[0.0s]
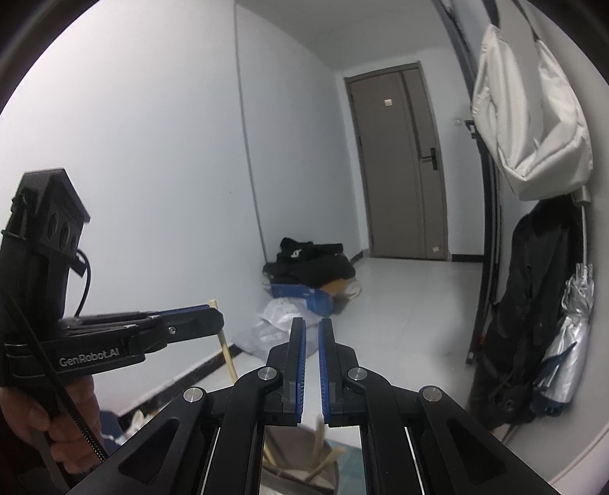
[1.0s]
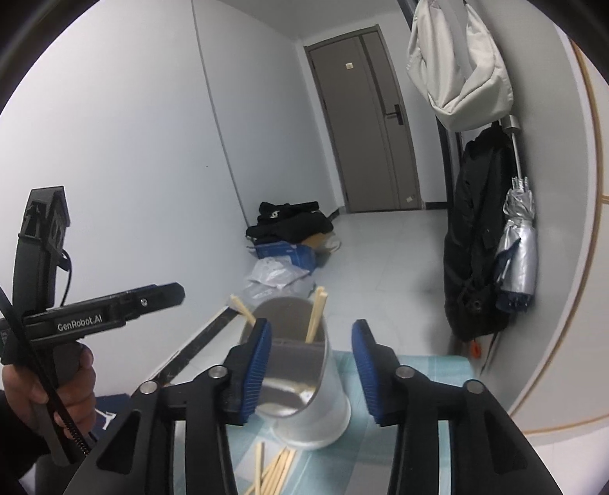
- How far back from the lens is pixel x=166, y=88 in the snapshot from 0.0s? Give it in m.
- 0.83m
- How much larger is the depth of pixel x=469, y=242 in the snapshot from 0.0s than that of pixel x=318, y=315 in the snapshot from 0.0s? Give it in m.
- 0.64m
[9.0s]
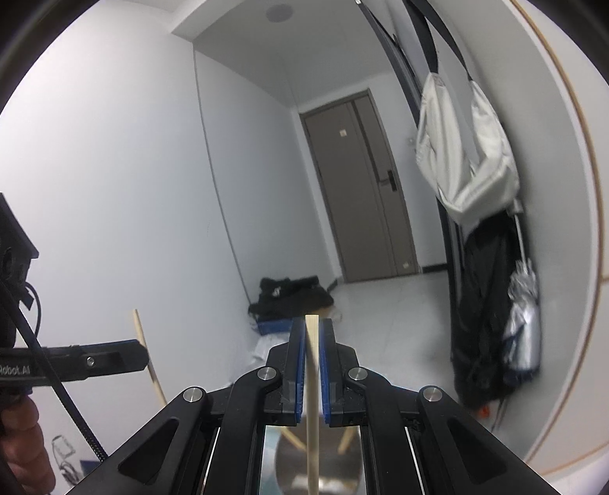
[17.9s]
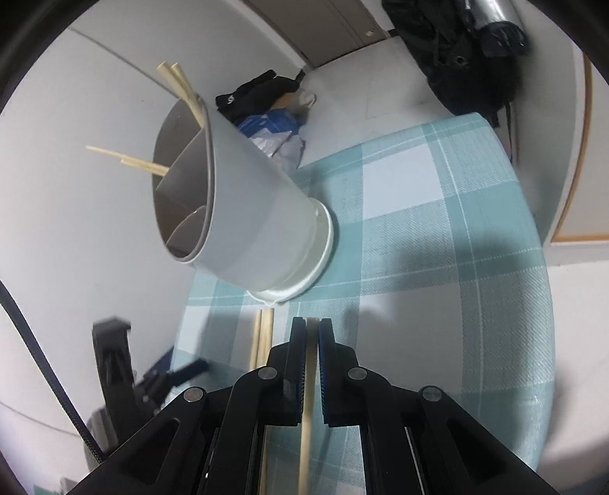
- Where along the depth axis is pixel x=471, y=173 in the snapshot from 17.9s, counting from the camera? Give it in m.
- 0.16m
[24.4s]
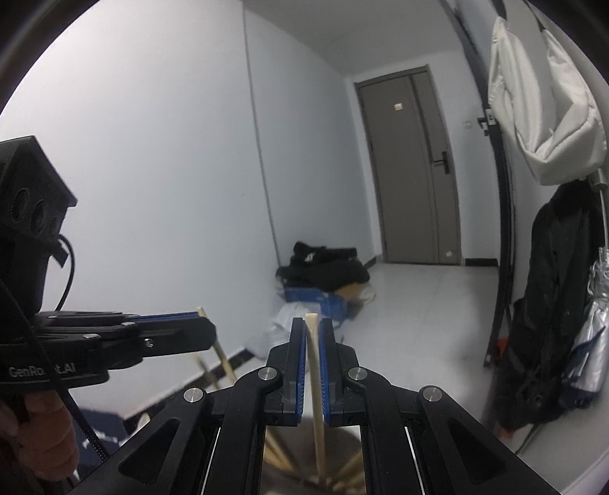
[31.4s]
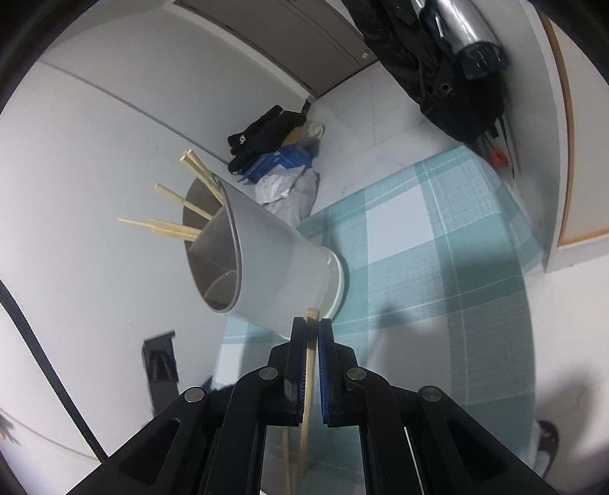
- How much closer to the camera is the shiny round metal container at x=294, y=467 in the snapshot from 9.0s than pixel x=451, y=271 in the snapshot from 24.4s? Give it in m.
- 1.70m
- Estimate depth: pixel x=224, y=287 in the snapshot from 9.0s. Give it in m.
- 1.31m
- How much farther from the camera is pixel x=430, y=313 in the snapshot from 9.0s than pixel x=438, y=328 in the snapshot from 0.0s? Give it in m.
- 0.35m
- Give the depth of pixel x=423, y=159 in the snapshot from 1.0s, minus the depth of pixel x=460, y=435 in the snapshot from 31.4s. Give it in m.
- 2.02m
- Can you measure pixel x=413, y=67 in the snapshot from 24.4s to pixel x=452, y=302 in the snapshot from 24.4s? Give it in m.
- 2.23m
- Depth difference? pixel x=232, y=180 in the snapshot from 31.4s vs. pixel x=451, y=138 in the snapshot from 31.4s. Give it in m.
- 0.63m
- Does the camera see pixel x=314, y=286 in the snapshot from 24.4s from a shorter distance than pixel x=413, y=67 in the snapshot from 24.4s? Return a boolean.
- True
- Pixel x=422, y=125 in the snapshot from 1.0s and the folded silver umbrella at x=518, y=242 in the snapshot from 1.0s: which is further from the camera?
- Pixel x=422, y=125 in the snapshot from 1.0s
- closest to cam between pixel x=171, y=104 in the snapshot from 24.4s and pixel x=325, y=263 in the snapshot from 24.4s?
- Pixel x=171, y=104 in the snapshot from 24.4s
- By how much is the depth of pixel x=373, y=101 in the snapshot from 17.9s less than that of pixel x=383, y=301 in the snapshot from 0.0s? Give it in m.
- 0.50m
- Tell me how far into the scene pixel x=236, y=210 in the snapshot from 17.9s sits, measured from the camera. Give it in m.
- 0.15m
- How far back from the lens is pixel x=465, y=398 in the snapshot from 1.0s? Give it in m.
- 0.06m
